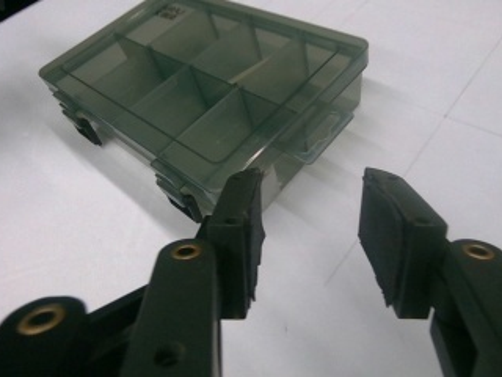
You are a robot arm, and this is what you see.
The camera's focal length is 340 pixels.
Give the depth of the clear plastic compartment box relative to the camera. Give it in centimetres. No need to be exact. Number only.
24
